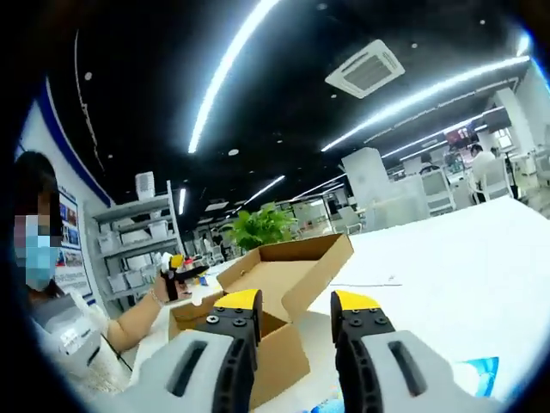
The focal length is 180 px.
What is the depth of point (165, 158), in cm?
258.9
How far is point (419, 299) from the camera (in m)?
0.230
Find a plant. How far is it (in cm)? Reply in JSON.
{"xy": [264, 227], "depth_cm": 86.4}
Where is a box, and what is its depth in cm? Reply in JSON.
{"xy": [293, 271], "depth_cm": 35.2}
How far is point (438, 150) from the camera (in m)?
3.827
